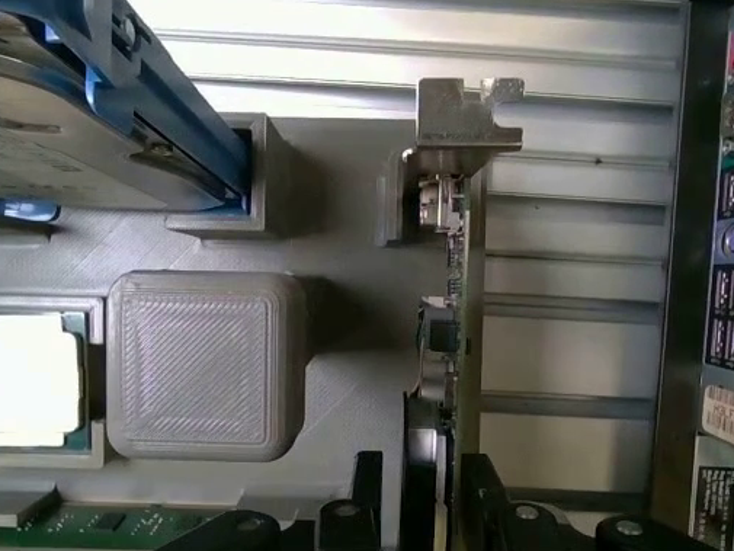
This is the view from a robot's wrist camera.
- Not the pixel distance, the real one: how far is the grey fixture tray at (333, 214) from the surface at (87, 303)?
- 9.9 centimetres
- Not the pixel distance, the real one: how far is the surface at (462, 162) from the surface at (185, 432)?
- 7.7 centimetres
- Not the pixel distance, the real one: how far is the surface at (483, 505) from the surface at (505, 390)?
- 12.1 centimetres
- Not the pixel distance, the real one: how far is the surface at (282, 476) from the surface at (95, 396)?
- 7.9 centimetres
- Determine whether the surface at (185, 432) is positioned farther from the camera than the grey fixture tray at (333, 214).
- No
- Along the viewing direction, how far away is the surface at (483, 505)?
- 11.3 centimetres
